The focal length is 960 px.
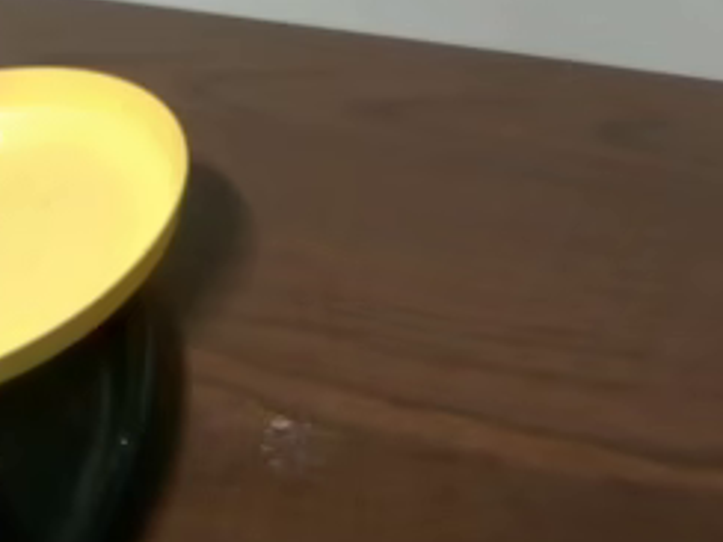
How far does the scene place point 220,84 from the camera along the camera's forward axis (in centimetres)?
56.1

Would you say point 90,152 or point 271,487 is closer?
point 271,487

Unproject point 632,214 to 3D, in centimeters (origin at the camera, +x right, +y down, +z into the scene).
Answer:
(13.3, -2.8, 45.9)

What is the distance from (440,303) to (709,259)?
132mm

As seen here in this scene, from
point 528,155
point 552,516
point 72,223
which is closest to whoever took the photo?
point 552,516

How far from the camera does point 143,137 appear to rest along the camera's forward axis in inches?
16.32

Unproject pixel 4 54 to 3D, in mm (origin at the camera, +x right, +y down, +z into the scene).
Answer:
(-210, -130, 585)

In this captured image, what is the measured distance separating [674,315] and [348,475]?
16.0cm

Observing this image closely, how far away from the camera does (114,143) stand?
423 mm

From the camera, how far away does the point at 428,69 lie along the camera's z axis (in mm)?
587

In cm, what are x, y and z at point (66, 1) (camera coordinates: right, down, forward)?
(-19.6, -18.2, 65.4)

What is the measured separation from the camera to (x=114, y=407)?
1.112ft

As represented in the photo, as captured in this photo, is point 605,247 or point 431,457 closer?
point 431,457

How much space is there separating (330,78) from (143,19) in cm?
14.9

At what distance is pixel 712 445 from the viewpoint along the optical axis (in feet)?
1.110

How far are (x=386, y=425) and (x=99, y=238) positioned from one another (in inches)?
5.30

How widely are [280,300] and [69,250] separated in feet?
0.272

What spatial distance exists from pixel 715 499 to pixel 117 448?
196 millimetres

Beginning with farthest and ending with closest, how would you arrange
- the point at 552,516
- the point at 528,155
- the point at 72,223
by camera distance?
the point at 528,155
the point at 72,223
the point at 552,516

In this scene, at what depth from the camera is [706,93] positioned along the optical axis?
0.572 m

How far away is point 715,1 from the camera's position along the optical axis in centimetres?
55.7

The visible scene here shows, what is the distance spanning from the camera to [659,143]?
520mm

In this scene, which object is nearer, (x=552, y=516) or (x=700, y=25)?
(x=552, y=516)
